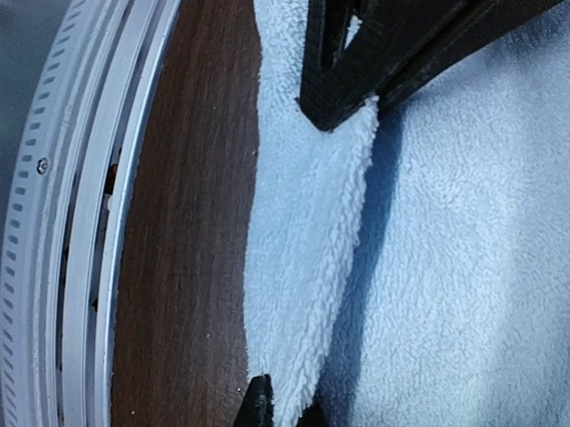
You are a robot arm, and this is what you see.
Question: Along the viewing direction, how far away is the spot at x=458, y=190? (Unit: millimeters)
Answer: The spot at x=458, y=190 is at a depth of 85 millimeters.

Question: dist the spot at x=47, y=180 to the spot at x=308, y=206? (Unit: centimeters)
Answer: The distance of the spot at x=47, y=180 from the spot at x=308, y=206 is about 16.4 centimeters.

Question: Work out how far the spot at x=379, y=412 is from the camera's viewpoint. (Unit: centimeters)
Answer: The depth of the spot at x=379, y=412 is 8.2 centimeters.

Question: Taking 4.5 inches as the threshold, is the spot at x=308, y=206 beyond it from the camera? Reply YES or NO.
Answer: NO

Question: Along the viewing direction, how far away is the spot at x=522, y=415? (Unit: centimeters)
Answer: The distance between the lens and the spot at x=522, y=415 is 6.9 centimeters.

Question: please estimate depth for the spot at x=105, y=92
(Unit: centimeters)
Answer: Relative to the camera, the spot at x=105, y=92 sits at a depth of 15.7 centimeters.

